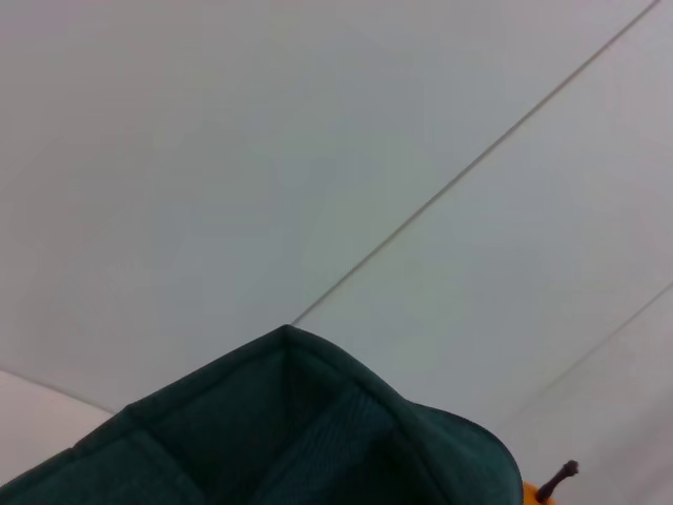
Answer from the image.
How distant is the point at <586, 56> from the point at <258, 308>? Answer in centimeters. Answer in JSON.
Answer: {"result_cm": 28.8}
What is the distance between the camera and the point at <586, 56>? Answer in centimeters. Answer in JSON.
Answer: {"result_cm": 44.7}
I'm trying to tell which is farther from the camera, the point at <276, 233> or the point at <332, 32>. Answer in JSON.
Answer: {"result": "point at <276, 233>"}
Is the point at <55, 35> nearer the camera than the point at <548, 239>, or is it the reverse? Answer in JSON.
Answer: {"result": "point at <55, 35>"}
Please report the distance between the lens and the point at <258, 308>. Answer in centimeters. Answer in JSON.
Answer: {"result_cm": 45.5}
